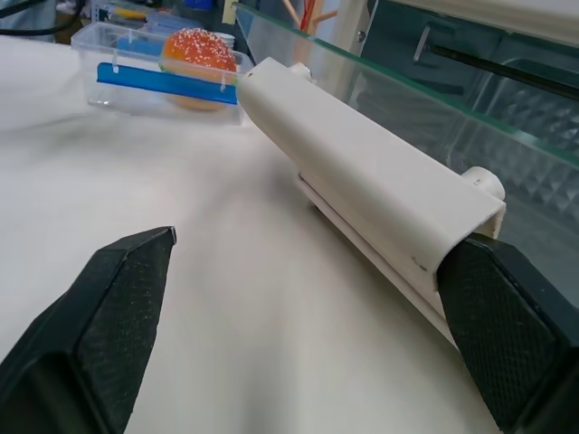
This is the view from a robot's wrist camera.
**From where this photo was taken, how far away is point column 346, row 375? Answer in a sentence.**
Point column 346, row 375 sits 7.3 inches from the camera.

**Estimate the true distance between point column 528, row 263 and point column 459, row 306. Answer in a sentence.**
distance from point column 528, row 263 to point column 459, row 306 is roughly 0.8 inches

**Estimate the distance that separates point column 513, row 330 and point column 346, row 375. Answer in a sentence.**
The segment joining point column 513, row 330 and point column 346, row 375 has a length of 5.4 inches.

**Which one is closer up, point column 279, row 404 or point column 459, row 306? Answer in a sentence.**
Comparing how far point column 279, row 404 and point column 459, row 306 are from the camera, the nearer is point column 459, row 306.

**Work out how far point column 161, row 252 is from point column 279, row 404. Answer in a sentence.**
As the crow flies, point column 161, row 252 to point column 279, row 404 is 4.3 inches.

